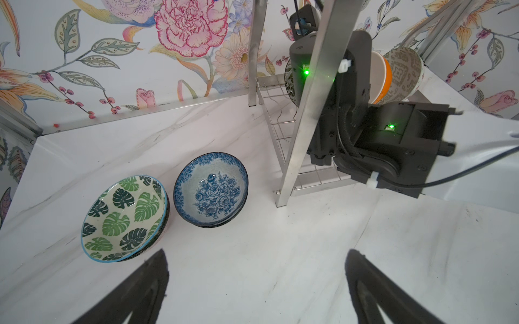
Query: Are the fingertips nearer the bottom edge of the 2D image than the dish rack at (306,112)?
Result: Yes.
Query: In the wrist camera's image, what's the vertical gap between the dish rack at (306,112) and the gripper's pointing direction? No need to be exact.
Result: Around 49 mm up, I think.
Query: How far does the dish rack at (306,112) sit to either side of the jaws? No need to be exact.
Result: Around 43 mm to the right.
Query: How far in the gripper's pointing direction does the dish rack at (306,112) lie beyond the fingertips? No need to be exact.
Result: 96 mm ahead.
